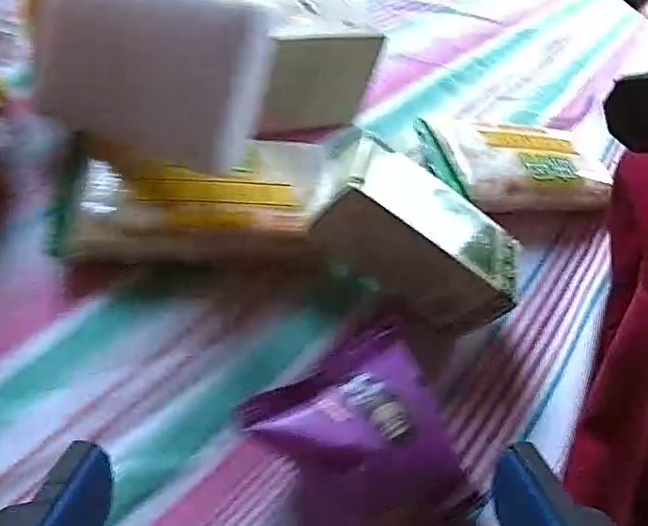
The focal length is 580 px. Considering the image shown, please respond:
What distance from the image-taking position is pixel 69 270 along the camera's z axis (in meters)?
0.179

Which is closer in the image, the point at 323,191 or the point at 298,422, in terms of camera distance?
the point at 298,422

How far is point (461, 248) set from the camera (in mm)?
180

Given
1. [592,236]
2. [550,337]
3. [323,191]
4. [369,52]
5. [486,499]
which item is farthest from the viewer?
[592,236]

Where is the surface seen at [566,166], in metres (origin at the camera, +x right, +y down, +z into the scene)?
(0.117, -0.047, 0.258)

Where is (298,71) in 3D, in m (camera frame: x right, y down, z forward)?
(-0.010, -0.078, 0.227)

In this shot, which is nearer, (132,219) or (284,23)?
(132,219)

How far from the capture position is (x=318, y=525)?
0.143m

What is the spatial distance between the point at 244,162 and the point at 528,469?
5.69 inches

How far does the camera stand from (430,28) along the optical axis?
0.354 meters

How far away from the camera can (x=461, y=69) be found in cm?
32.9

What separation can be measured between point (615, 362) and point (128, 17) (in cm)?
19.7

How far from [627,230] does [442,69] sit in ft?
0.558

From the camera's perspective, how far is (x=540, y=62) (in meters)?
0.371

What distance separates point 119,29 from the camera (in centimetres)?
17.2

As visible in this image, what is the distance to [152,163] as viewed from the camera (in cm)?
19.0

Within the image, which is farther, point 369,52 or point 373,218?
point 369,52

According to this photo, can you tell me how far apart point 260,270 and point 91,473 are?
0.365 feet

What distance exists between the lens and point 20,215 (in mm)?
188

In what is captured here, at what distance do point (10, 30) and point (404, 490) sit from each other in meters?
0.225

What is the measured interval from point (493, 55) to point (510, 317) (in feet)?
0.705

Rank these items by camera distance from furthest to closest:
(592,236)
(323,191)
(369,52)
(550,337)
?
(592,236), (369,52), (550,337), (323,191)

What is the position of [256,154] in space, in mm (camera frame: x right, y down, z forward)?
(-24, -40, 207)
